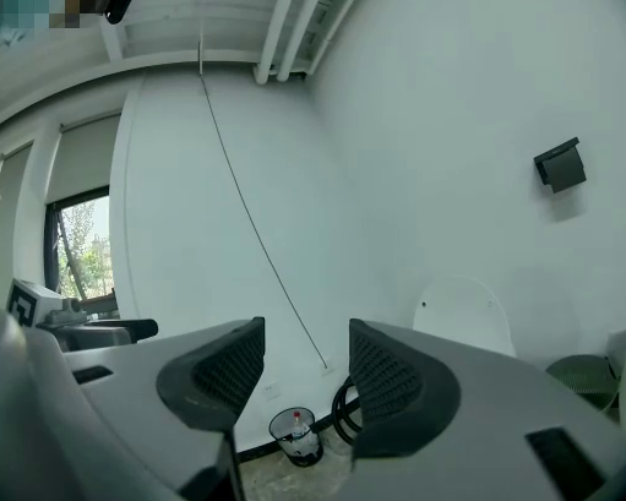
> How much further from the camera does pixel (306, 59) appear to be than pixel (228, 252), in inches?
approximately 10.7 inches
> Work out how far the lid located at (464, 312) is from the camera's viewpoint. [inches]
approximately 21.1 inches
> Quick one: depth of pixel (384, 180), in inches?
approximately 42.7 inches
> please estimate depth for pixel (377, 223)
[inches]
approximately 48.2 inches
> Not the pixel distance, the real one: how far is the lid located at (464, 312) from pixel (228, 252), in inches?
approximately 41.9 inches
> Depth reading at pixel (370, 190), in inches?
approximately 47.4 inches
> 20 inches — is pixel (249, 153) closer than that to the camera? Answer yes or no.
no
> How far off is pixel (259, 173) from whoever took this picture, in inches?
approximately 42.2 inches
